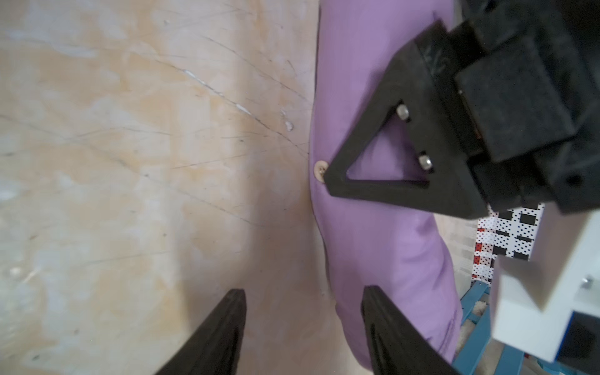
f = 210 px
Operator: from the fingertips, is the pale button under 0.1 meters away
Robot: Yes
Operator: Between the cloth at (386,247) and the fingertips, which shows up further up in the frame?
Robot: The cloth at (386,247)
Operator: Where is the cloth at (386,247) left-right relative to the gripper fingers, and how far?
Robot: Right by 0.049 meters
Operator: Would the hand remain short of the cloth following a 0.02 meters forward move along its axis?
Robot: Yes
